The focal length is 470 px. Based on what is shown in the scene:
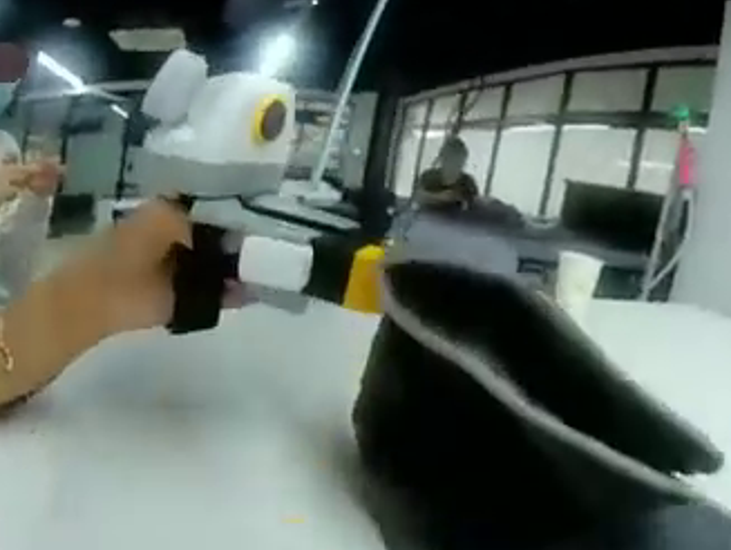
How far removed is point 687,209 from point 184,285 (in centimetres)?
267.8

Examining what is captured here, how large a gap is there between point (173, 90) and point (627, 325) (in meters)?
0.663

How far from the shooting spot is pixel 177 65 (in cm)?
21.6

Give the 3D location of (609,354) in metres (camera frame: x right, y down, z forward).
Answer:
(0.270, 0.085, 0.472)

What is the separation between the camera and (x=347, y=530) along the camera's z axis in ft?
0.617

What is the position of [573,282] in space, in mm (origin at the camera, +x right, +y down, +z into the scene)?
(312, 7, 668)

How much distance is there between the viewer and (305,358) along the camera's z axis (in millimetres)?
395

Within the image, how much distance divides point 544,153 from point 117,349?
4.675m

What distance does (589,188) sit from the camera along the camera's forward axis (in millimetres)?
3557

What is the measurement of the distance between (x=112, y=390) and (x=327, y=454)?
0.182 meters

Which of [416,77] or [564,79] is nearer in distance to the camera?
[564,79]

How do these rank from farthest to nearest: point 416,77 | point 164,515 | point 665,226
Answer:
point 416,77, point 665,226, point 164,515

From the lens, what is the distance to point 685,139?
219.3 centimetres

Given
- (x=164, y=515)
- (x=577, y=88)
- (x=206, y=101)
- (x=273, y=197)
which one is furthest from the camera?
(x=577, y=88)

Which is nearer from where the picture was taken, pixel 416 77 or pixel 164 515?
pixel 164 515

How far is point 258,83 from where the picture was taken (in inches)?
9.03

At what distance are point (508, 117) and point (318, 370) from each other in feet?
17.028

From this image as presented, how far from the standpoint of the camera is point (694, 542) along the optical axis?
0.156 m

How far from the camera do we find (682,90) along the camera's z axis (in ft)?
9.680

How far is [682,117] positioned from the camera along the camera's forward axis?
2.956 meters

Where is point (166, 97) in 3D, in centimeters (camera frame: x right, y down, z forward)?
(-10.7, -9.2, 21.7)

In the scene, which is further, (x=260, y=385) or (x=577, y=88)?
(x=577, y=88)

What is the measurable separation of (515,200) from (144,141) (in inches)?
193.25
